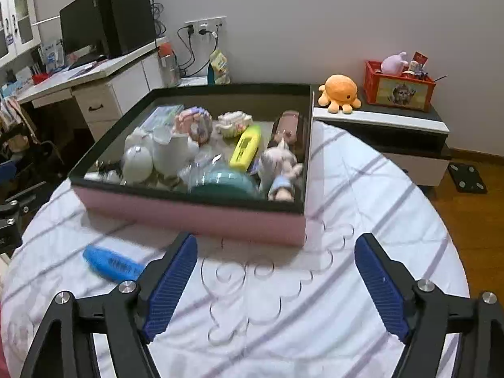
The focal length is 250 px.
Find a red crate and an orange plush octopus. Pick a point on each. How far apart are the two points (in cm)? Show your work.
Red crate: at (398, 91), depth ≈ 101.0 cm
Orange plush octopus: at (338, 91), depth ≈ 99.3 cm
Gap across the image ≈ 30.7 cm
Depth gap = 101.0 - 99.3 = 1.7 cm
Distance = sqrt(gap across the image^2 + depth gap^2) = sqrt(30.7^2 + 1.7^2) = 30.7 cm
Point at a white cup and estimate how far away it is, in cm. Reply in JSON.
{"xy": [170, 147], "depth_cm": 26.4}
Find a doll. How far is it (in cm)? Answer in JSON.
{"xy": [281, 163], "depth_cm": 23.7}
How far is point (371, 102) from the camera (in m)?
1.079
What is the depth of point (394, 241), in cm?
21.0
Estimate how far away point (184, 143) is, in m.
0.270
